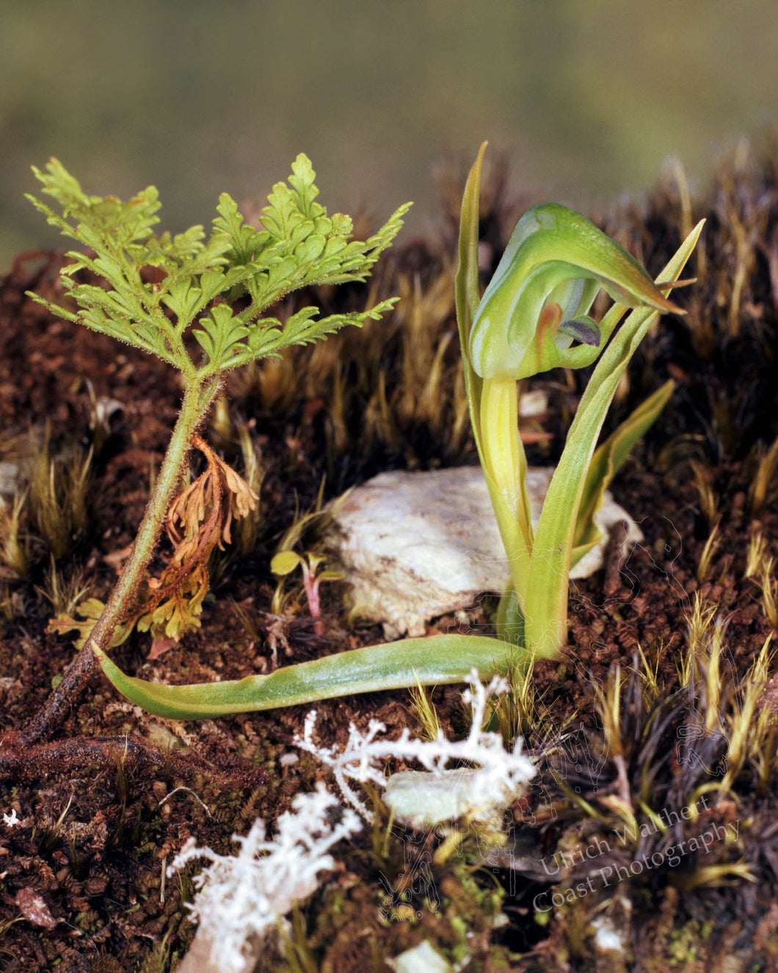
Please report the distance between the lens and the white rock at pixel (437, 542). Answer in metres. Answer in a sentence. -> In this image, the depth of the white rock at pixel (437, 542) is roughly 0.162 metres.
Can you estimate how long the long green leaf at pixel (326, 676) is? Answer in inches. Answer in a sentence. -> The true length of the long green leaf at pixel (326, 676), not its pixel size, is 1.9 inches.
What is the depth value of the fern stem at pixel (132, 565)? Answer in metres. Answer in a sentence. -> The distance between the lens and the fern stem at pixel (132, 565) is 0.140 metres.
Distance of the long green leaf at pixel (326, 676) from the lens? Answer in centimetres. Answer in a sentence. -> The estimated depth of the long green leaf at pixel (326, 676) from the camera is 14.0 centimetres.
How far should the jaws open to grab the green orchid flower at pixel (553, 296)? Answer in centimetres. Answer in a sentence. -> Width-wise, the green orchid flower at pixel (553, 296) comes in at 1.5 centimetres.
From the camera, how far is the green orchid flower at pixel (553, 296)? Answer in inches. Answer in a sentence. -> In this image, the depth of the green orchid flower at pixel (553, 296) is roughly 5.2 inches.
